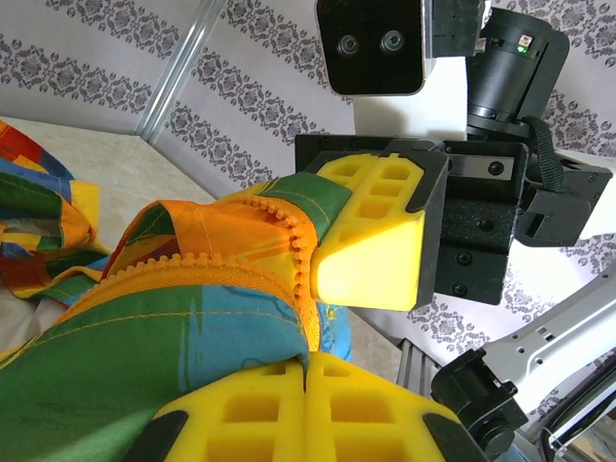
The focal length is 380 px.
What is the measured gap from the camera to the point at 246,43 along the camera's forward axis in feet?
2.57

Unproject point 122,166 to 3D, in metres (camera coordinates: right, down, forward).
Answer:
(-0.313, -0.119, 0.659)

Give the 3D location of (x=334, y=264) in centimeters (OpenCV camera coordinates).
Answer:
(0.9, 0.9, 10.9)

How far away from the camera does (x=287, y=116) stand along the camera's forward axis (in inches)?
30.48

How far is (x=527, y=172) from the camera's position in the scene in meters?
0.23

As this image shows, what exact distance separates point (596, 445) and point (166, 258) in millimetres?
1113

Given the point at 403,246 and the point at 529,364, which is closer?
the point at 403,246

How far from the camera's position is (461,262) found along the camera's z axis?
0.16 m

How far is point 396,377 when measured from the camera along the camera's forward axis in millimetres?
597

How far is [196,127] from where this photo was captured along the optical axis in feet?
2.78

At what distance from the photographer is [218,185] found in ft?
2.77

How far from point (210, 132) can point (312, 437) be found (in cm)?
84.5

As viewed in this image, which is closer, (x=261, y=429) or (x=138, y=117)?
(x=261, y=429)

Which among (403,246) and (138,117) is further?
(138,117)

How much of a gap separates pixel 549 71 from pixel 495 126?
0.154 feet

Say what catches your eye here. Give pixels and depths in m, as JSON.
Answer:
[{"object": "orange zipper teeth", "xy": [300, 260], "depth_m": 0.104}, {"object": "jacket", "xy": [164, 327], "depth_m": 0.080}]

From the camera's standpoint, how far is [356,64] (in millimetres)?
152

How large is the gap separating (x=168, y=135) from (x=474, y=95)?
79.3cm
